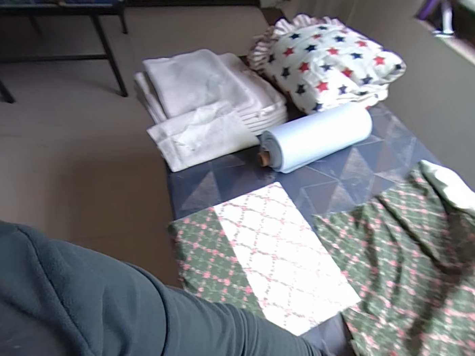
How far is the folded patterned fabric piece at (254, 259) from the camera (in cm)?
65.4
